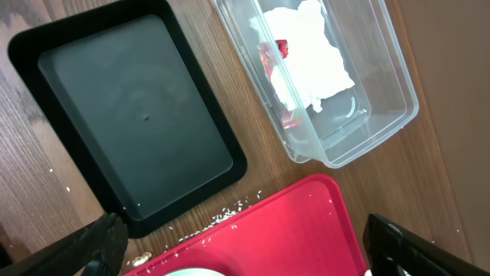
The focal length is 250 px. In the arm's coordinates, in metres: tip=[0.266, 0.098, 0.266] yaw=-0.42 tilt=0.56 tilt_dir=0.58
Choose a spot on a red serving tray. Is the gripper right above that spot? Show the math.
Red serving tray: at (292, 238)
Going straight down, the gripper lands at: (182, 162)
Gap right in the picture ≈ 0.181 m
Gap up in the picture ≈ -0.133 m
Picture right, in the arm's axes = (cos(yaw), sin(yaw)) = (cos(-0.42), sin(-0.42)) = (0.913, -0.408)
Picture up, in the arm's axes = (-sin(yaw), cos(yaw)) = (0.408, 0.913)
Move = gap right × picture right + gap up × picture up = 0.181 × (0.913, -0.408) + (-0.133) × (0.408, 0.913) = (0.111, -0.195) m
New position = tip + move = (0.266, 0.098) + (0.111, -0.195) = (0.377, -0.097) m
Length of the move = √(0.111² + (-0.195)²) = 0.224 m
Lined up (within 0.02 m)? 0.224 ≥ 0.02, so no
